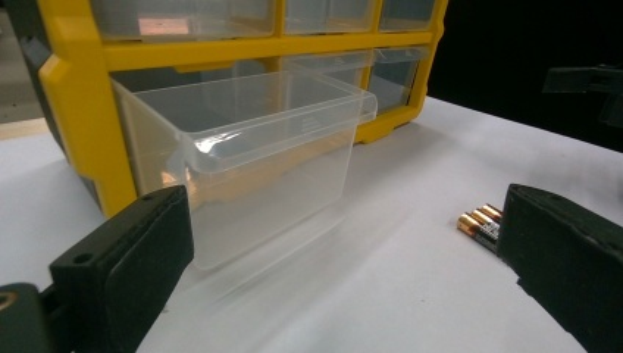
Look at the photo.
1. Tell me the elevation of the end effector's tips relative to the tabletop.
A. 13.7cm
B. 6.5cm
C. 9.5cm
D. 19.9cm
C. 9.5cm
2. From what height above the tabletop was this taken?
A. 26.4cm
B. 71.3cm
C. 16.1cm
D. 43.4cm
C. 16.1cm
